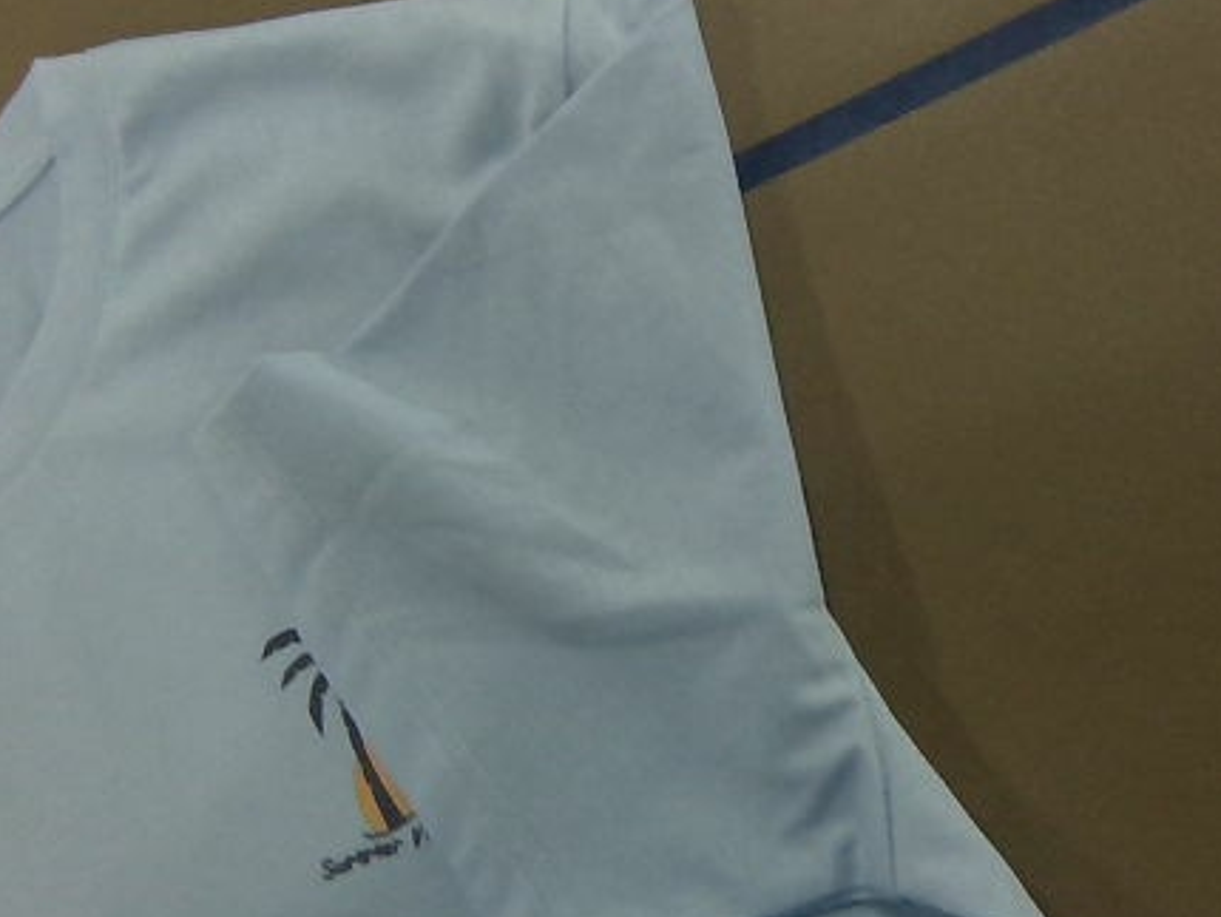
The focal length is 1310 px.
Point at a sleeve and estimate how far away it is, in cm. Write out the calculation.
Position in the image: (518, 503)
Endpoints: (278, 583), (790, 451)
Span in pixels = sqrt((790 - 278)^2 + (583 - 451)^2) = 529 px
Actual span ≈ 13.7 cm
Depth = focal length * actual span / span in pixels = 1310 * 13.7 / 529 = 33.9 cm
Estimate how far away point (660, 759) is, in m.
0.31
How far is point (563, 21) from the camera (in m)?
0.33
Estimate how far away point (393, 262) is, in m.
0.34
